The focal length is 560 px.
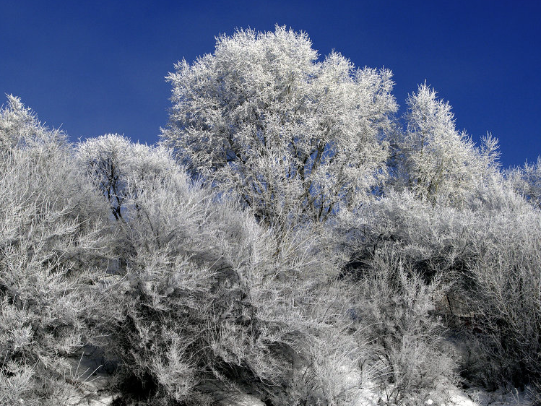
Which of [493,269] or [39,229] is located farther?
[493,269]

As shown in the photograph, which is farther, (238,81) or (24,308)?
(238,81)

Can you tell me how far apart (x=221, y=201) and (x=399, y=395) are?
860 cm

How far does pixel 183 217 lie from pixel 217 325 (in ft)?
10.9

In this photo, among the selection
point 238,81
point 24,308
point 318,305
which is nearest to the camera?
point 24,308

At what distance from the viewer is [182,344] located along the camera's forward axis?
15782 millimetres

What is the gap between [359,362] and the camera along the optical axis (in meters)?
18.2

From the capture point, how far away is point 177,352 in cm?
1556

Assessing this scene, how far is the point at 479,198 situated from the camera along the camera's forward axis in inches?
1230

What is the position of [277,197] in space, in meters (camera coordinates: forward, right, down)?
(24.44, 0.30, -0.23)

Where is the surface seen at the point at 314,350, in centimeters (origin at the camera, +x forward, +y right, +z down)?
(1593, 126, 422)

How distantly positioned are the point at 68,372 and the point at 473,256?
1630 centimetres

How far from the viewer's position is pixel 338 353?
16.1 metres

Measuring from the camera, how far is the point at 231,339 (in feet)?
51.2

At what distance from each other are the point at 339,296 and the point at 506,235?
7816 millimetres

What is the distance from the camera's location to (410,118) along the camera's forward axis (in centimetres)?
3420

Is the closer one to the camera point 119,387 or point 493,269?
point 119,387

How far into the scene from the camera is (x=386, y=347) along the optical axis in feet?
62.5

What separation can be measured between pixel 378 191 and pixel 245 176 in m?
8.66

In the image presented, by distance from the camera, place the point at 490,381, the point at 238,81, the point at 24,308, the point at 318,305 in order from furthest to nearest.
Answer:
the point at 238,81
the point at 490,381
the point at 318,305
the point at 24,308

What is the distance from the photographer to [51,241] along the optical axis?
614 inches

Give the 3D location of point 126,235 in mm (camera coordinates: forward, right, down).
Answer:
(16839, -4386, 973)

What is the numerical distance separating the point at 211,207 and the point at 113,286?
4364 mm
